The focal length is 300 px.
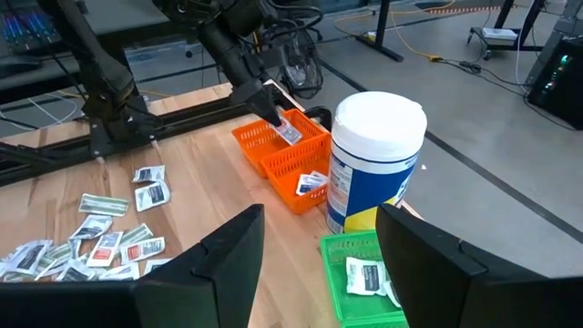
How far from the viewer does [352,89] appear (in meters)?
2.570

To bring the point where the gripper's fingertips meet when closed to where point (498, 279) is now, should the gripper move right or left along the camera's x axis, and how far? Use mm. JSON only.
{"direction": "right", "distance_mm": 28}

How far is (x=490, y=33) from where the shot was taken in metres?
2.923

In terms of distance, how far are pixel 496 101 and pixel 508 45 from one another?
861 millimetres

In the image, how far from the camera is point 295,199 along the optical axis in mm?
471

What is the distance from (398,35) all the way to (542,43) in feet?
4.479

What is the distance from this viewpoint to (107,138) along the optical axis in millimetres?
614

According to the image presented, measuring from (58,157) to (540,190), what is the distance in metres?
2.156

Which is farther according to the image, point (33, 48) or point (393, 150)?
point (33, 48)

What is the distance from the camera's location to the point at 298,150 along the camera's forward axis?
0.553 meters

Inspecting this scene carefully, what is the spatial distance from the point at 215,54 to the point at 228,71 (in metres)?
0.034

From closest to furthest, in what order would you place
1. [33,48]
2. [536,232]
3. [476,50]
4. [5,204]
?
[5,204] → [33,48] → [536,232] → [476,50]

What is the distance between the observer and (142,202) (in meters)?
0.517

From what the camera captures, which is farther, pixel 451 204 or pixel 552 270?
pixel 451 204

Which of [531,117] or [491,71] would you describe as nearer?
[531,117]

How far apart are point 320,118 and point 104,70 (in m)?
0.436

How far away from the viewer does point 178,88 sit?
8.389ft

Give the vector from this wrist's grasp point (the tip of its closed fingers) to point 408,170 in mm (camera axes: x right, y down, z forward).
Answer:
(123, -11, 237)

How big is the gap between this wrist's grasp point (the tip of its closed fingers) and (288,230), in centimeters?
37.7

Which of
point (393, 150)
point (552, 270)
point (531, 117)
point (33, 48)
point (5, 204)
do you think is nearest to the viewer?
point (393, 150)

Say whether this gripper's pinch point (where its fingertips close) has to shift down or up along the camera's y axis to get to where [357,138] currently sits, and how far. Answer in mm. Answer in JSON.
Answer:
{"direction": "up", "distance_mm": 46}

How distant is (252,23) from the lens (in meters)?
0.458

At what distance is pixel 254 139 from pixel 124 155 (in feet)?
0.909

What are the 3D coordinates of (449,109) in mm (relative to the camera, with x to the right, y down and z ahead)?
(1206, -426, 2287)

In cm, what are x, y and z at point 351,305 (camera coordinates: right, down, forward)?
(7.3, 18.5, 38.3)

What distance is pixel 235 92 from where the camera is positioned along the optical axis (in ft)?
1.510

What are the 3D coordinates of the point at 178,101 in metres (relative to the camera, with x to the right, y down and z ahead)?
(-0.306, -0.166, 0.775)
